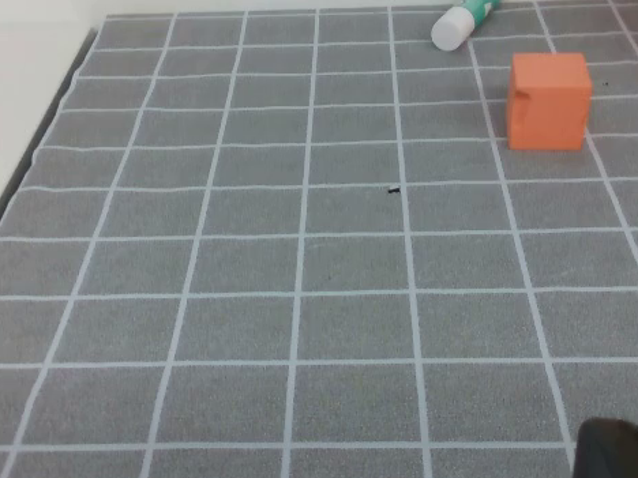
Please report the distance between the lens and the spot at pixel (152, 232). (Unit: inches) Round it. The depth is 15 in.
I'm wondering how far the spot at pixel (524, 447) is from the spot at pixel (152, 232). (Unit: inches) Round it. That's roughly 8 in.
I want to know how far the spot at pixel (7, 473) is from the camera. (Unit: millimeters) Around 287 mm.
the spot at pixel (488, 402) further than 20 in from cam no
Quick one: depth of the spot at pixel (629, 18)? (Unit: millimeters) It's 535 mm away.
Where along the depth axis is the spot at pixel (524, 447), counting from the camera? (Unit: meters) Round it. Looks like 0.28 m.
